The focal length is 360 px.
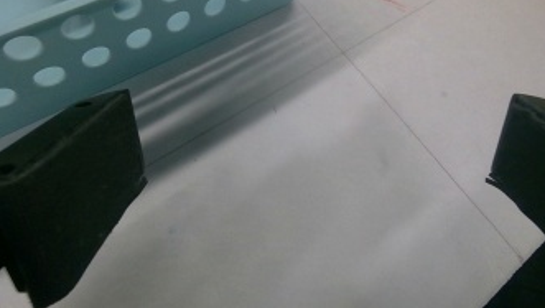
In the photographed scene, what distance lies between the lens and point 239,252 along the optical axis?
12.3cm

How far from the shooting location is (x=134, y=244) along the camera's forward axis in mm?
121

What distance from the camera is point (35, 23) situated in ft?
0.311

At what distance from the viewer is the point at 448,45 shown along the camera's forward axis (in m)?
0.162

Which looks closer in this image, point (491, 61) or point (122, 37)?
point (122, 37)

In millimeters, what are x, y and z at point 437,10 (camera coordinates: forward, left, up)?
(169, -82, 71)

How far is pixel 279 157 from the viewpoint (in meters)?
0.136

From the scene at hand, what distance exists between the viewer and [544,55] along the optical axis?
165 millimetres

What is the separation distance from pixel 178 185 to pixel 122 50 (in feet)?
0.166

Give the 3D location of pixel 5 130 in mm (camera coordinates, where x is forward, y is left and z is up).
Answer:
(126, 91, 8)

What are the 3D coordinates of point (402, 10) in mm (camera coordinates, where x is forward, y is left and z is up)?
(167, -63, 70)

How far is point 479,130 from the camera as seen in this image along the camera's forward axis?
14.7cm

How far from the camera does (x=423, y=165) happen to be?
0.139 metres

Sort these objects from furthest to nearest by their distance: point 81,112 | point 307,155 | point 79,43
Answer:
1. point 307,155
2. point 79,43
3. point 81,112

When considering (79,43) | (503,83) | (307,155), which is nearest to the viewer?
(79,43)

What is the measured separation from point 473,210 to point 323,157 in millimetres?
61

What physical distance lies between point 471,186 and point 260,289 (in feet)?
0.296

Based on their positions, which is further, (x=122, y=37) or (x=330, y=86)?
(x=330, y=86)

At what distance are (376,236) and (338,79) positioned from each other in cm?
6.6

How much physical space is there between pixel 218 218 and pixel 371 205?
56 millimetres

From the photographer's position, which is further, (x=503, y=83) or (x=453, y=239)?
(x=503, y=83)

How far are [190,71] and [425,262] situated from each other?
0.115m

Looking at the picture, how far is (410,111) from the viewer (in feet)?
0.484
